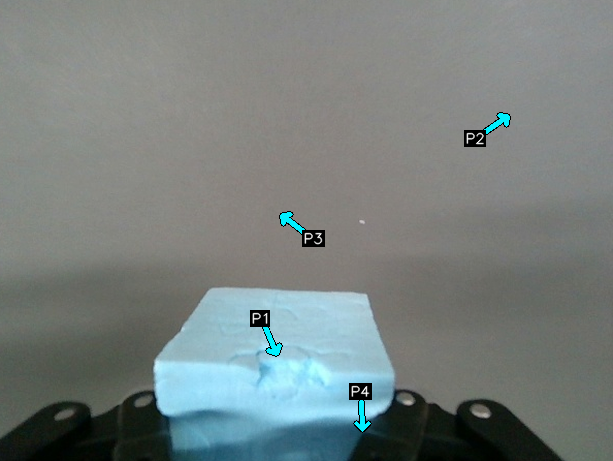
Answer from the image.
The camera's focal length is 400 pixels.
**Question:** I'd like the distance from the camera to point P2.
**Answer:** From where the picture was taken, point P2 is about 0.348 m away.

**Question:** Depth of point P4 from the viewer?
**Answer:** Point P4 is at a depth of 0.106 m.

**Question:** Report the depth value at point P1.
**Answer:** Seen from the camera, point P1 lies at a depth of 0.106 m.

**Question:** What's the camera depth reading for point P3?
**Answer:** Point P3 is at a depth of 0.365 m.

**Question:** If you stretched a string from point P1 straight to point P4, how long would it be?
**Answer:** The actual distance between point P1 and point P4 is close to 0.030 m.

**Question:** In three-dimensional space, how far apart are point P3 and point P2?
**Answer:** The Euclidean distance from point P3 to point P2 measures 0.215 m.

